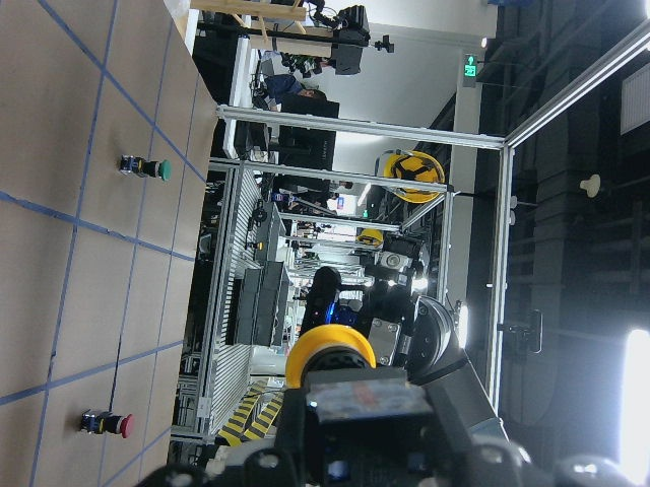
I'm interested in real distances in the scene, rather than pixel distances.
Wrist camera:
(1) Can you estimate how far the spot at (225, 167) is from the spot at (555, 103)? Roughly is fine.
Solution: Approximately 48 in.
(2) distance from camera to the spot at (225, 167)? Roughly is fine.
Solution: Approximately 73 in.
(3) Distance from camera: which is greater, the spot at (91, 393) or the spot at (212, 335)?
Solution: The spot at (212, 335).
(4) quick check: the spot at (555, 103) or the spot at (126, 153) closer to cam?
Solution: The spot at (126, 153).
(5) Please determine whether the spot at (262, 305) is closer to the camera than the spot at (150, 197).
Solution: No.
